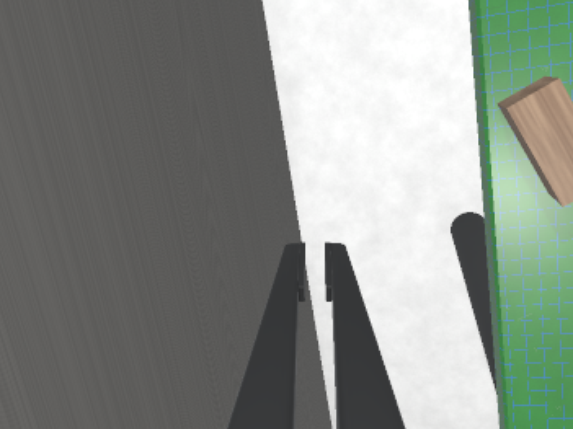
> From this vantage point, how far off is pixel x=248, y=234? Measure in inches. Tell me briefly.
The range from the camera to pixel x=248, y=234 is 35.6 inches.
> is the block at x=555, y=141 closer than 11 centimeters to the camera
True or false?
false
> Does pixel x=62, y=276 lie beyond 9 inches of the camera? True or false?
true
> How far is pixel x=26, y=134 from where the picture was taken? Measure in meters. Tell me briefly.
Pixel x=26, y=134 lies at roughly 0.410 meters from the camera.
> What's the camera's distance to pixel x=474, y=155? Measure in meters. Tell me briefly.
Relative to the camera, pixel x=474, y=155 sits at a depth of 1.128 meters.
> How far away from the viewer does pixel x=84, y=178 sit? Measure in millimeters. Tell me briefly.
The distance between the lens and pixel x=84, y=178 is 474 millimeters.
